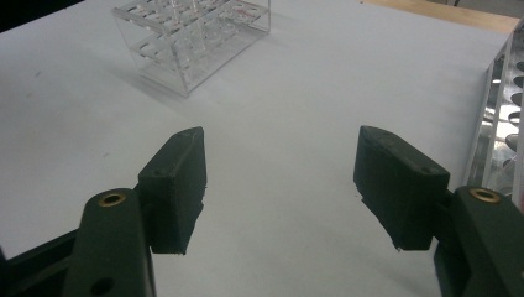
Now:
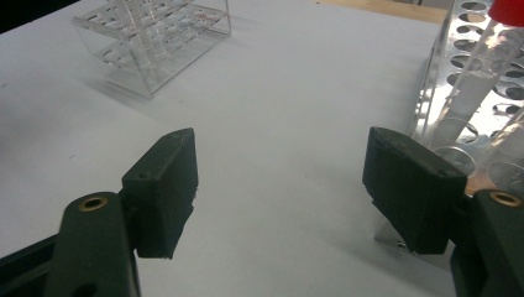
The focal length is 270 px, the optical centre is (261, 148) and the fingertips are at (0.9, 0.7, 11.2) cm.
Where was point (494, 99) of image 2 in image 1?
out of view
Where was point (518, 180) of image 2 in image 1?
out of view
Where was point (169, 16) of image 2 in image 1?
[212, 11]
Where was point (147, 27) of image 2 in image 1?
[190, 22]
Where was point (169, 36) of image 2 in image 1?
[208, 32]
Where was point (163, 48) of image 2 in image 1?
[202, 45]
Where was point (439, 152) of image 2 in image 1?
out of view
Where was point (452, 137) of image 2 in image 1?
out of view
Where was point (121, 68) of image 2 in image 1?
[158, 63]
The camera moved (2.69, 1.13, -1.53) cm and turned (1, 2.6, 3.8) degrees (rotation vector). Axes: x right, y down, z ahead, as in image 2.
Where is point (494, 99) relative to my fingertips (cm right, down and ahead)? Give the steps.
In image 1: out of view, so can't triangulate
Depth ≈ 15.4 cm
Right of the camera ≈ 13.5 cm
Down from the camera ≈ -2.8 cm
Offset = (right, down, depth) − fingertips = (13.5, -2.8, 15.4) − (0.9, 0.7, 11.2) = (12.6, -3.5, 4.2) cm
Would closing now pinch that exact spot? no
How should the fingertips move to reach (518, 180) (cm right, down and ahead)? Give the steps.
In image 1: out of view, so can't triangulate
Depth ≈ 12.3 cm
Right of the camera = (x − centre x) × depth / focal length = (518 − 261) × 12.3 / 270 = 11.7 cm
Down from the camera = (y − centre y) × depth / focal length = (180 − 148) × 12.3 / 270 = 1.5 cm
Offset = (right, down, depth) − fingertips = (11.7, 1.5, 12.3) − (0.9, 0.7, 11.2) = (10.8, 0.8, 1.1) cm
Would closing now pinch that exact spot? no
